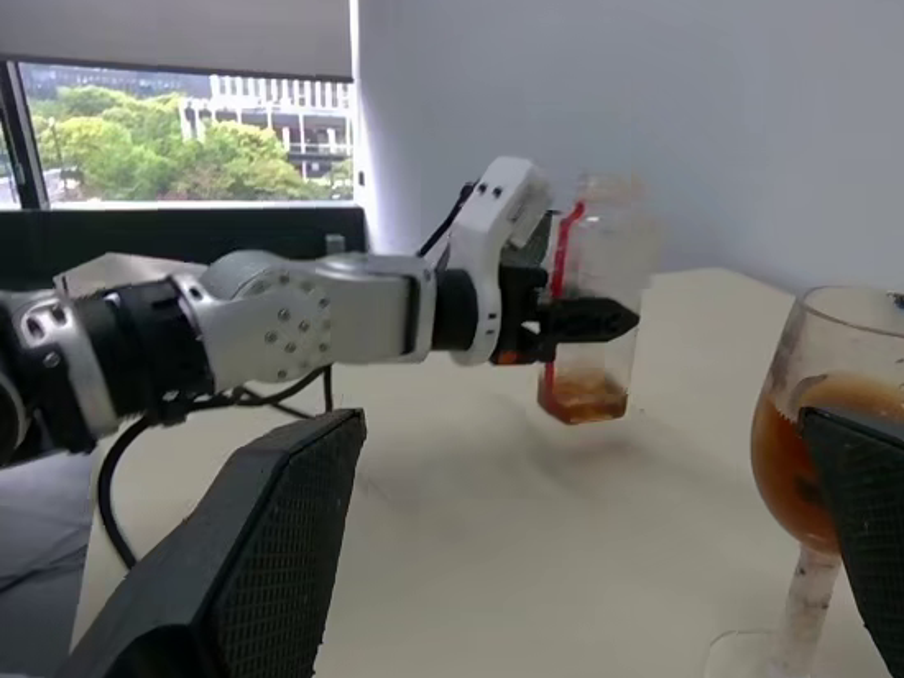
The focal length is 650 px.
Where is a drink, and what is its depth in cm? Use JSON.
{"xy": [582, 396], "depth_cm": 41.3}
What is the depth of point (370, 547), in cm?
32.2
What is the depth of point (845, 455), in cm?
9.1
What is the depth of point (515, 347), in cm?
37.3
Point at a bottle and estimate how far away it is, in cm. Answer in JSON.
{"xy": [604, 245], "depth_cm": 37.3}
